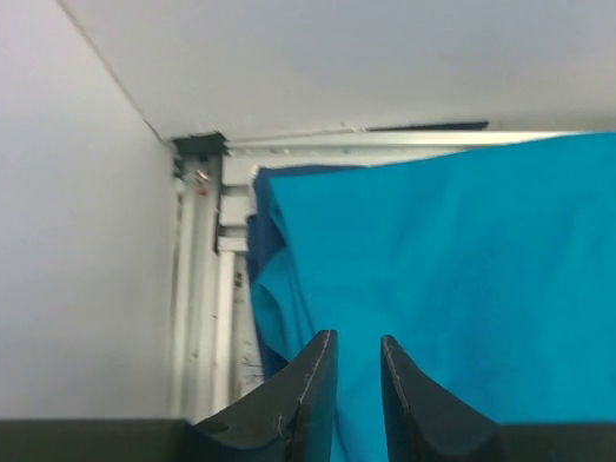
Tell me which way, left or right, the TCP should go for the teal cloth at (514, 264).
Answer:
Right, I think.
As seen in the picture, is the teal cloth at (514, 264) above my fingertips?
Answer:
Yes.
